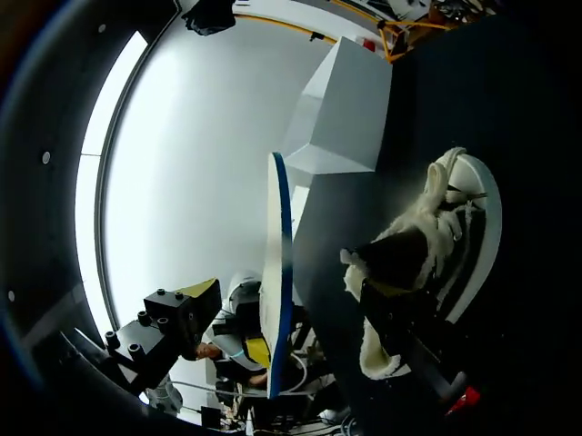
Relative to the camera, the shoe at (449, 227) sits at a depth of 107 millimeters.
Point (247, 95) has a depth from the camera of 1274 millimeters.
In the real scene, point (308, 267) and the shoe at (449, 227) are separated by 466 millimeters, point to point.
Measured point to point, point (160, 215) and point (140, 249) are 424 millimeters apart.
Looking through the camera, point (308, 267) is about 546 millimeters away.
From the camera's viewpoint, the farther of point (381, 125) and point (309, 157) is point (309, 157).
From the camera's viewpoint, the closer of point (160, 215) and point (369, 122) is point (369, 122).
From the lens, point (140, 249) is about 1346 millimeters away.
